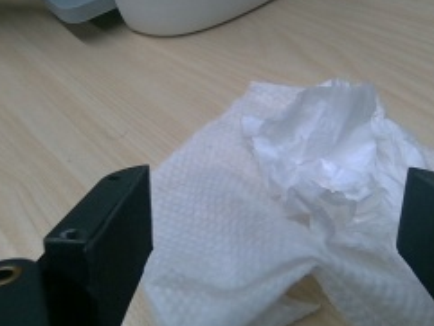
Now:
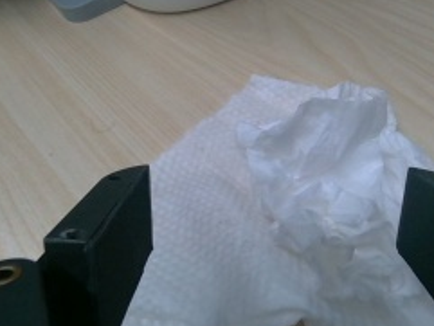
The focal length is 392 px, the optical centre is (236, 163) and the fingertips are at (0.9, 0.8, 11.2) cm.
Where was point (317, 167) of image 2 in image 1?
[317, 152]
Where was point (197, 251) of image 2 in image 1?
[213, 227]
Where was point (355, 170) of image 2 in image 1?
[351, 153]
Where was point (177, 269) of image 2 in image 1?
[196, 244]
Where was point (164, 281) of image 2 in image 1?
[185, 254]
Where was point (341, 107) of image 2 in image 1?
[334, 93]
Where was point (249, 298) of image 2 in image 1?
[265, 255]
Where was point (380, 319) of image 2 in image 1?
[385, 267]
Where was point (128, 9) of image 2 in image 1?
[133, 35]
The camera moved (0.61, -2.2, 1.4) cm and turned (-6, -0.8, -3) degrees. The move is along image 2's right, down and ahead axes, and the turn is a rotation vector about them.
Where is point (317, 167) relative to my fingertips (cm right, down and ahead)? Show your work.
In image 1: (317, 152)
Lens distortion: small
With the camera's turn undone = (317, 152) rotated by (6, 0.8, 3) degrees = (325, 115)
Parallax in y = 115 − 167 = -52 px
Pixels from centre = 115 − 163 = -48 px
Depth = (focal length × move down − pixels from centre × move ahead) / parallax = (392 × (-2.2) − (-48) × 1.4) / (-52) = (-862.4 − (-67.2)) / (-52) = -795.2 / (-52) = 15.3 cm
Right of the camera = (x − centre x) × depth / focal length = (317 − 236) × 15.3 / 392 = 3.2 cm
Down from the camera = (y − centre y) × depth / focal length = (167 − 163) × 15.3 / 392 = 0.2 cm
From the fingertips = (right, down, depth) − fingertips = (3.2, 0.2, 15.3) − (0.9, 0.8, 11.2) = (2.3, -0.6, 4.1) cm
Between the fingers? no
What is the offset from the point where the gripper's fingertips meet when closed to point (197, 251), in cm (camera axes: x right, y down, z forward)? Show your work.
In image 1: (213, 227)
Lens distortion: small
With the camera's turn undone = (213, 227) rotated by (6, 0.8, 3) degrees = (217, 184)
Parallax in y = 184 − 251 = -67 px
Pixels from centre = 184 − 163 = 21 px
Depth = (focal length × move down − pixels from centre × move ahead) / parallax = (392 × (-2.2) − 21 × 1.4) / (-67) = (-862.4 − 29.4) / (-67) = -891.8 / (-67) = 13.3 cm
Right of the camera = (x − centre x) × depth / focal length = (197 − 236) × 13.3 / 392 = -1.3 cm
Down from the camera = (y − centre y) × depth / focal length = (251 − 163) × 13.3 / 392 = 3.0 cm
From the fingertips = (right, down, depth) − fingertips = (-1.3, 3.0, 13.3) − (0.9, 0.8, 11.2) = (-2.2, 2.2, 2.1) cm
Between the fingers? no
